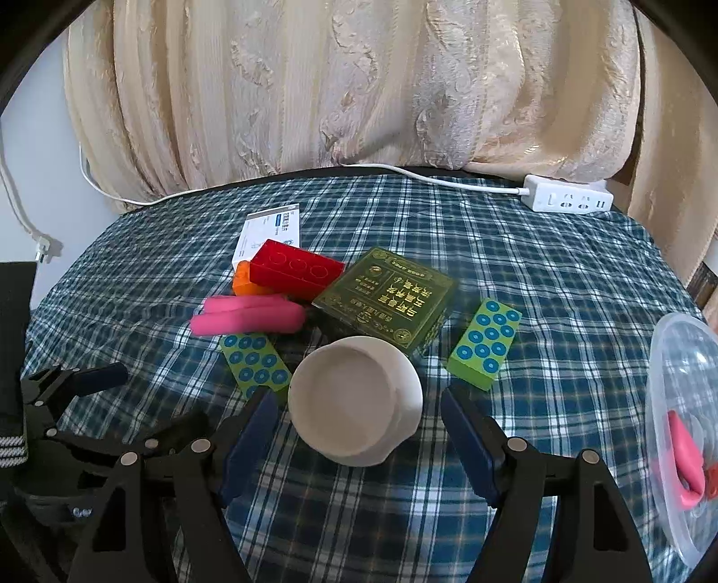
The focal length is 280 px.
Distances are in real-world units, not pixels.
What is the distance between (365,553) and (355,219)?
0.967ft

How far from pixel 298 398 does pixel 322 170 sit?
0.42 meters

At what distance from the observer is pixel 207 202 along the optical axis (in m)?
0.41

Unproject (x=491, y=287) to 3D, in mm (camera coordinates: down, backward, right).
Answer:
(-22, -199, 102)

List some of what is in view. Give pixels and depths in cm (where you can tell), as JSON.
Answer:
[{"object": "white cup", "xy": [354, 399], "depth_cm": 11.2}, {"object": "clear bowl", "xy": [673, 359]}]

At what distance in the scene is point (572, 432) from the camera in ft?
0.38

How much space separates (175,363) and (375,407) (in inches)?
6.22

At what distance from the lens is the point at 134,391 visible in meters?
0.15

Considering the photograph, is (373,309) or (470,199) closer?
(373,309)

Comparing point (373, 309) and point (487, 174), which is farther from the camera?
point (487, 174)

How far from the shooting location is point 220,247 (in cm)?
28.3

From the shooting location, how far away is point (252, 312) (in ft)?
0.54

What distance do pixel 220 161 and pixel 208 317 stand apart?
0.44m

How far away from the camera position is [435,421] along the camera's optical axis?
13.6cm

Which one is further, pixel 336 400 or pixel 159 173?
pixel 159 173

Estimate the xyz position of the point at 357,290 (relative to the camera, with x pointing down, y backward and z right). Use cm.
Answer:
(-1.5, -16.2, -0.2)

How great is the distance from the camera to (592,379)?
0.439 ft

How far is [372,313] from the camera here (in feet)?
0.49
